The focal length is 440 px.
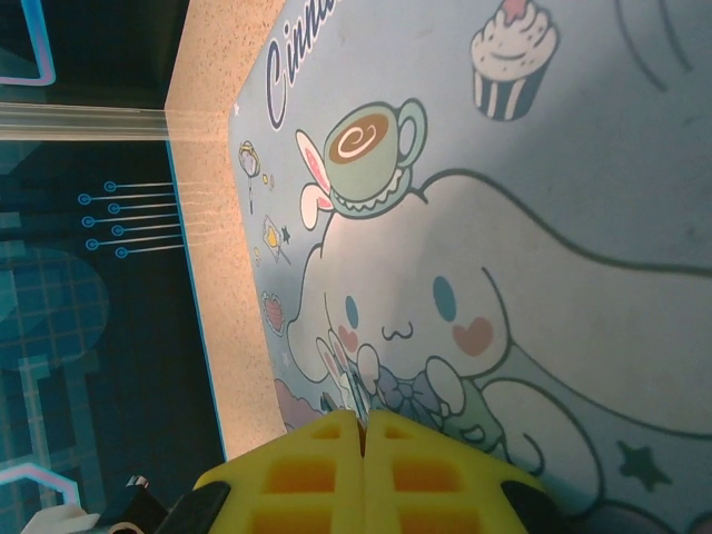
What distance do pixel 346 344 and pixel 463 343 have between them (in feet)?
0.140

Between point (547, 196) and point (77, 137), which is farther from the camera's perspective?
point (77, 137)

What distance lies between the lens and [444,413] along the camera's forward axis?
0.087m

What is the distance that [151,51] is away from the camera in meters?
0.577

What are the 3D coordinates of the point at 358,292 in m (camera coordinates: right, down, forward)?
(0.000, 0.005, 0.107)

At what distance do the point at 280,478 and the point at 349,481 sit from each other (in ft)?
0.045

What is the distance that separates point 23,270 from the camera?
63.3 centimetres

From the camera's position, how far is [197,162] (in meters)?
0.543

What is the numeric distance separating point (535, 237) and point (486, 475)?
3.6 cm

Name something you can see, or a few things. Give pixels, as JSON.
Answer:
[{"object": "key", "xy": [352, 384]}]

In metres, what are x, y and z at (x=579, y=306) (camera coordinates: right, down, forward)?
(0.032, 0.005, 0.063)

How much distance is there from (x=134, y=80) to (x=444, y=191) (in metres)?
0.706

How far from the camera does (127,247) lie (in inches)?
27.76

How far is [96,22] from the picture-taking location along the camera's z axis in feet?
1.663

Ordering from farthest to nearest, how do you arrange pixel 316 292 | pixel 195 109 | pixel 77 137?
1. pixel 77 137
2. pixel 195 109
3. pixel 316 292

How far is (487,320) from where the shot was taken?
7.6 centimetres

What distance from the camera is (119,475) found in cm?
65.4

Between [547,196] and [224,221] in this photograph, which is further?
[224,221]
